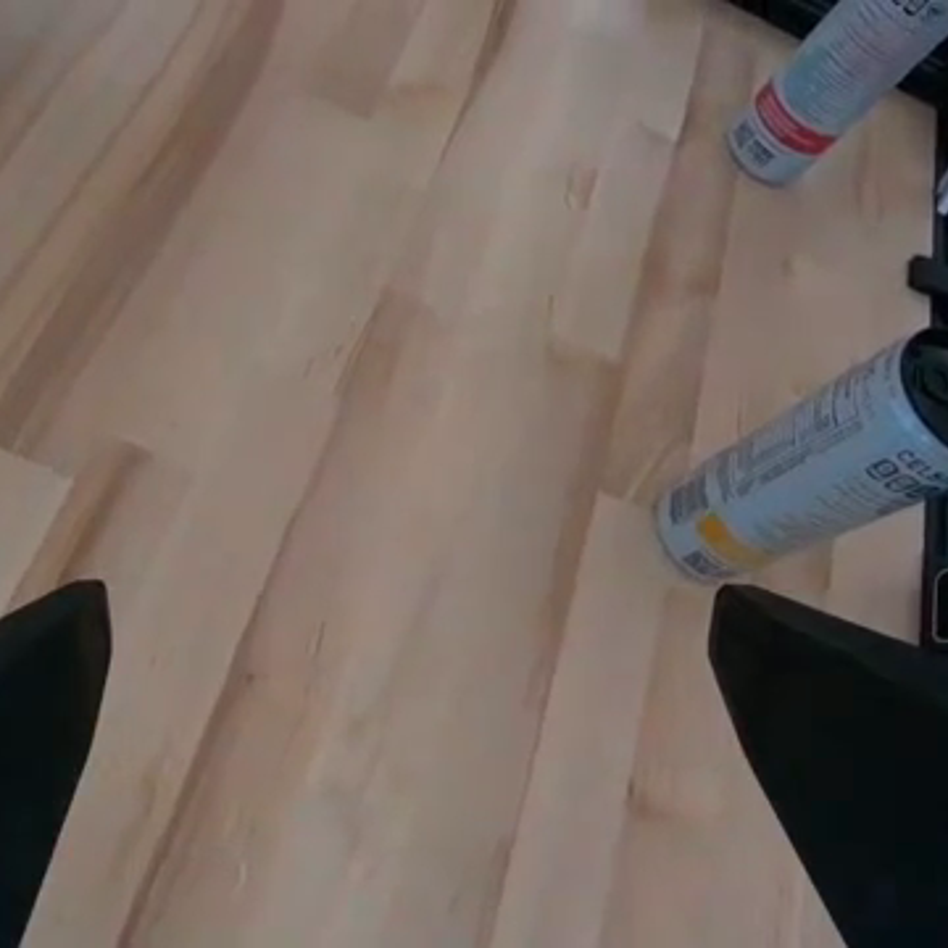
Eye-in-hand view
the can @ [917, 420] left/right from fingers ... right: 18.5 cm
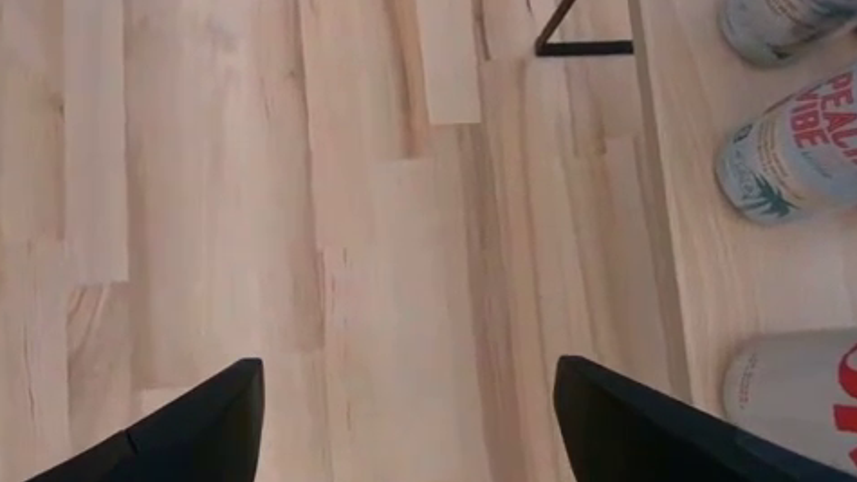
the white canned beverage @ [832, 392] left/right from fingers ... right: 16.8 cm
